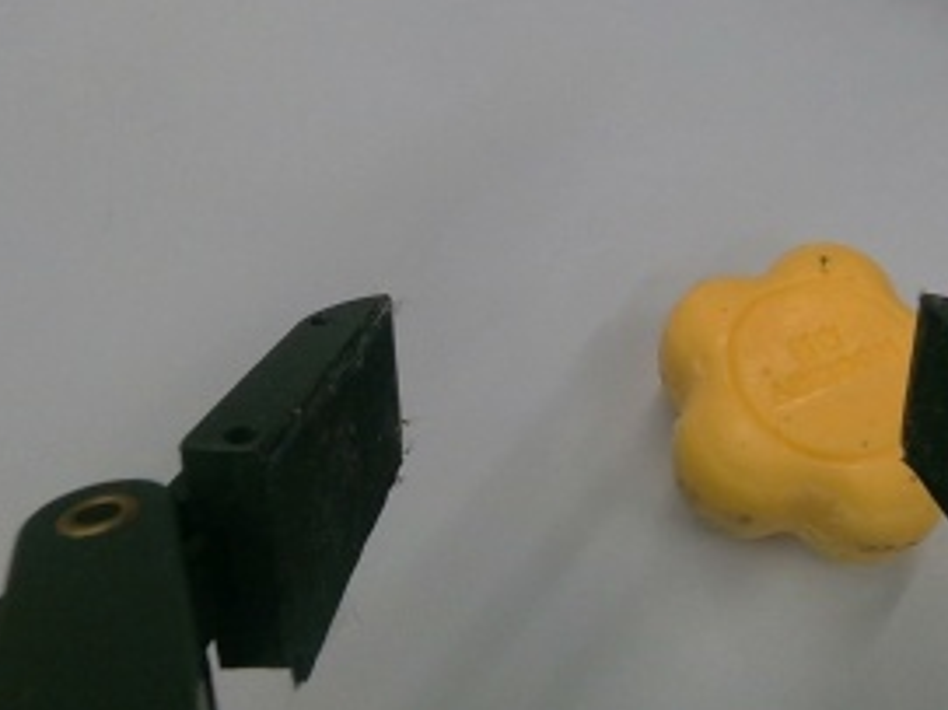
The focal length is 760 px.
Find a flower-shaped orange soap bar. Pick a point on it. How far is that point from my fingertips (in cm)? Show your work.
Where the fingertips would meet: pixel (638, 351), depth ≈ 11.4 cm
Flower-shaped orange soap bar: pixel (792, 396), depth ≈ 14.0 cm
Ahead = object depth − fingertip depth = 14.0 − 11.4 = 2.6 cm
Right of the fingertips ≈ 3.1 cm
Down from the fingertips ≈ 1.0 cm
Total distance = √(ahead² + right² + down²) = √(2.6² + 3.1² + 1.0²) = 4.2 cm
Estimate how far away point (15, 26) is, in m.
0.261
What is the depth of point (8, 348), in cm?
19.5
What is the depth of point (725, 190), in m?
0.211
